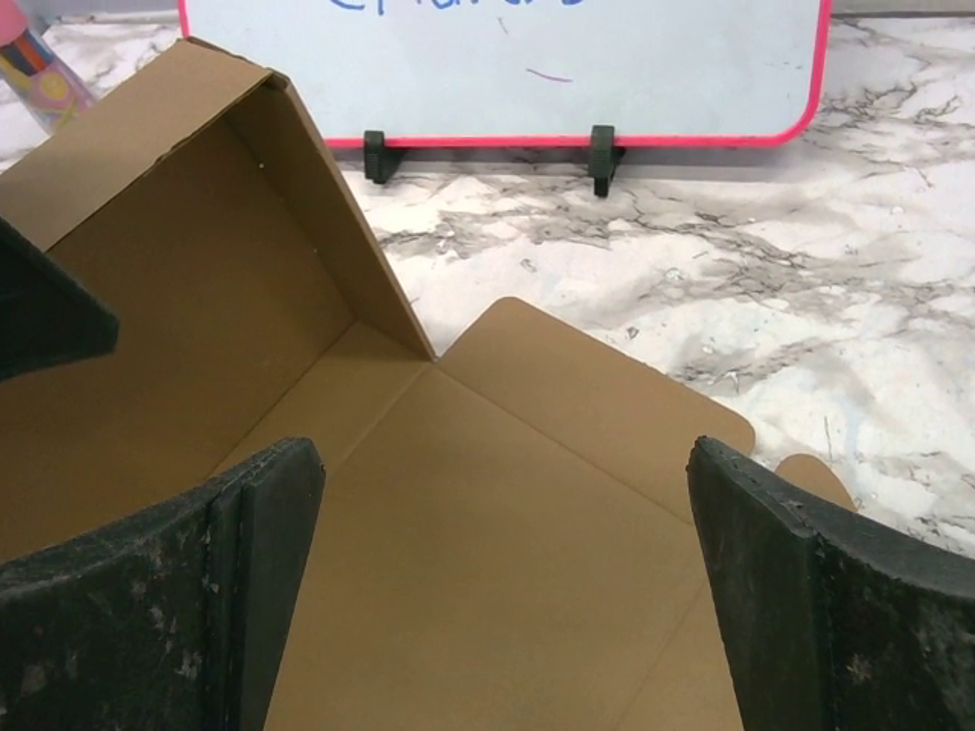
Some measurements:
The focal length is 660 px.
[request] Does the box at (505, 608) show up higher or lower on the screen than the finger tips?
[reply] Lower
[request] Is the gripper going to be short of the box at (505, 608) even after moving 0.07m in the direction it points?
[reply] No
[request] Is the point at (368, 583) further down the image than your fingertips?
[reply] Yes
